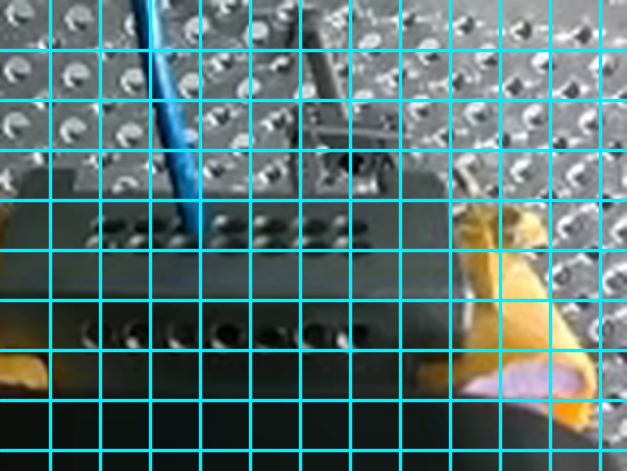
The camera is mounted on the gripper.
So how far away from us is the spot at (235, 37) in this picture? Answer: 436 mm.
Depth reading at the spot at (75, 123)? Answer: 447 mm.
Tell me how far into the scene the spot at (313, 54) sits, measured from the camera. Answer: 416 mm.
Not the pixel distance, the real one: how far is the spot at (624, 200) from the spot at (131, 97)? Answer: 180 mm.
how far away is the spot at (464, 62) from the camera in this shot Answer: 447 mm.
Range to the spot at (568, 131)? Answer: 460 mm.
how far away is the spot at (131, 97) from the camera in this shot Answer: 442 mm.
